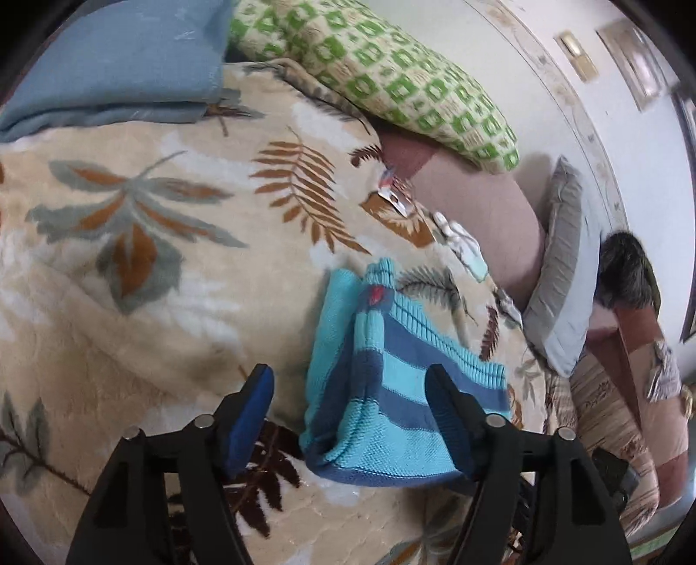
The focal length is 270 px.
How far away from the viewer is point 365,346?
0.529 ft

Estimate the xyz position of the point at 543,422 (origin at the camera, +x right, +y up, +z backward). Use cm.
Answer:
(52.2, -32.9, -51.5)

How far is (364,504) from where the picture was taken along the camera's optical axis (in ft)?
0.503

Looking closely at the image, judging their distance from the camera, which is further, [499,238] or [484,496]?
[499,238]

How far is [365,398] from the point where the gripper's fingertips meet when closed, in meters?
0.022

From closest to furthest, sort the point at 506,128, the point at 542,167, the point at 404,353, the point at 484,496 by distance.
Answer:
the point at 484,496 → the point at 404,353 → the point at 506,128 → the point at 542,167

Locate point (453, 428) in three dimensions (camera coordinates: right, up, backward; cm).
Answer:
(3.7, -4.6, -8.2)

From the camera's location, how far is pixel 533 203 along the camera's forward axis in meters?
0.707

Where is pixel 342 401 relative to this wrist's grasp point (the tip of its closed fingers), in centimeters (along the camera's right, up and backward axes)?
(-0.2, -2.2, -1.1)

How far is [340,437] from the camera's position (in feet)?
0.398

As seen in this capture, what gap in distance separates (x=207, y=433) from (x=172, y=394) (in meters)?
0.065

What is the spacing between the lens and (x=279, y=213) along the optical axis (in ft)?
0.735

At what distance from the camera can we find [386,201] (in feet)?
1.268

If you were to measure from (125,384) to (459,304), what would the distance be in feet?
1.271

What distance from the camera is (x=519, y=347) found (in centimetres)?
53.5

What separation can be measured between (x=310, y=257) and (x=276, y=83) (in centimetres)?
30.8

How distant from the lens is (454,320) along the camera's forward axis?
363 mm

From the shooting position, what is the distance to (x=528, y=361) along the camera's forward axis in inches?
21.76

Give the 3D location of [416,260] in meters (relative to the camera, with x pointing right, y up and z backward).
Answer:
(0.096, 0.056, -0.364)

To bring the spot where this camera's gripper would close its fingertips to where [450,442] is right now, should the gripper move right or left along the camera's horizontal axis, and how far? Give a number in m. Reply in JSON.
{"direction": "right", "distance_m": 0.038}

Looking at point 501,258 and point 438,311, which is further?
point 501,258

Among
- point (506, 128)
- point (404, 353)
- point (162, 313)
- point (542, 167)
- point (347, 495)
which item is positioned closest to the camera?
point (162, 313)

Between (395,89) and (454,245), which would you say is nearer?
(395,89)

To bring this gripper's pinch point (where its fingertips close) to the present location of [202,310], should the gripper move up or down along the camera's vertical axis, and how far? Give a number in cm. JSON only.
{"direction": "up", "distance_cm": 2.8}

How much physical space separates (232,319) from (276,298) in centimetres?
3.8

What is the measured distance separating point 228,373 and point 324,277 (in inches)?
4.69

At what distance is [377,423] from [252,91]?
1.343ft
